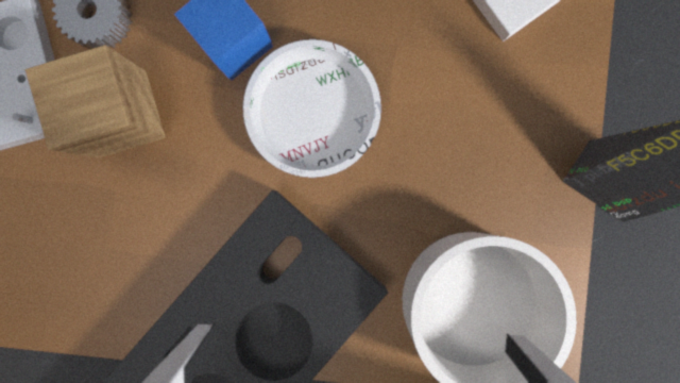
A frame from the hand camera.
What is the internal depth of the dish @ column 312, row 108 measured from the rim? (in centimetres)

1.1 centimetres.

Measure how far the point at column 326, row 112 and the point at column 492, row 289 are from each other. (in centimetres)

14.5 centimetres.

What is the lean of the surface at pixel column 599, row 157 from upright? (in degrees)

1 deg.

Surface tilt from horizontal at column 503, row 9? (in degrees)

0 deg.

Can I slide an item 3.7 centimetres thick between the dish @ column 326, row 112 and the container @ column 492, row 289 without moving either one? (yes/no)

Yes.

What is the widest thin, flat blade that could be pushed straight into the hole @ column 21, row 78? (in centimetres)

0.5 centimetres.

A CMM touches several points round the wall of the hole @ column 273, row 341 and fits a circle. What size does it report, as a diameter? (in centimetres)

4.4 centimetres.

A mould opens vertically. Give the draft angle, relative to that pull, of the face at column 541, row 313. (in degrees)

2 deg.

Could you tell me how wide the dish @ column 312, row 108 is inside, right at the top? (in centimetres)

7.2 centimetres.

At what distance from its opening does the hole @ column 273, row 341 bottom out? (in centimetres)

1.3 centimetres.

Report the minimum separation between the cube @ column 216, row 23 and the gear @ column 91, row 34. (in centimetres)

4.1 centimetres.

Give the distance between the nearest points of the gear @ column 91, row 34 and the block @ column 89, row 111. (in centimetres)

1.9 centimetres.

